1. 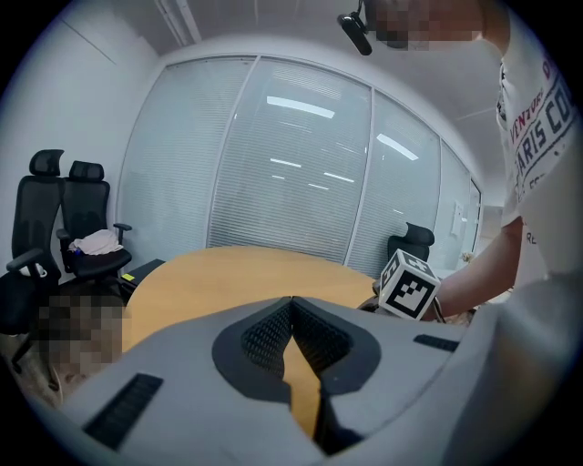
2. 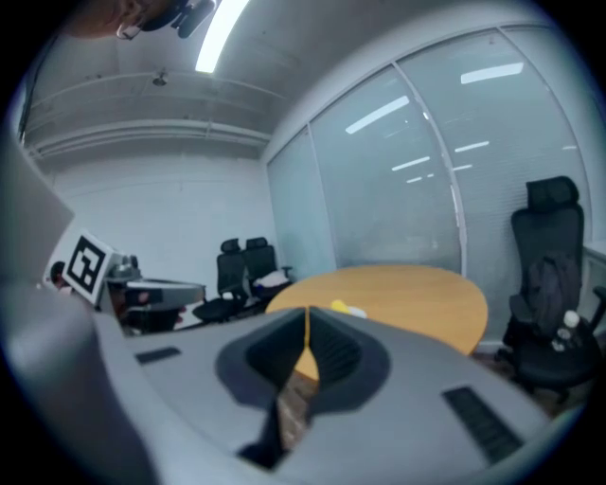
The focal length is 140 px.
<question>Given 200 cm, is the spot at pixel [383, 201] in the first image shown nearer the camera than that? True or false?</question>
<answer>true</answer>
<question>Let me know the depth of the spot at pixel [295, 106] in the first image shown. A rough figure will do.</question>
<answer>82 cm</answer>
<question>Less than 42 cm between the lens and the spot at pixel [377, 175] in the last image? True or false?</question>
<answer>false</answer>
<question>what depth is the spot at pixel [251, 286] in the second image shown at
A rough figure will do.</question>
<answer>181 cm</answer>
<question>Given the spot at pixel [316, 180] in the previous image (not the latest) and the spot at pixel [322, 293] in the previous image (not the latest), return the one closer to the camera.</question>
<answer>the spot at pixel [322, 293] in the previous image (not the latest)</answer>
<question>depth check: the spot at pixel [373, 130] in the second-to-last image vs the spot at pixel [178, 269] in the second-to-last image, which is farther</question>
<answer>the spot at pixel [373, 130] in the second-to-last image</answer>
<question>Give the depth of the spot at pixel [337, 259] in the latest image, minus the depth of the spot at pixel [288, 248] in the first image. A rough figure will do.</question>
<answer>44 cm</answer>
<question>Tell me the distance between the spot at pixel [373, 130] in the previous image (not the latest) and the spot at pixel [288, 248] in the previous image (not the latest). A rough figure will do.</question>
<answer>120 cm</answer>
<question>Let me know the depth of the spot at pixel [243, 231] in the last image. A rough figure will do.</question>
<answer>210 cm</answer>
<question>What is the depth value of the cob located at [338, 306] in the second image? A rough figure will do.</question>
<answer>47 cm</answer>
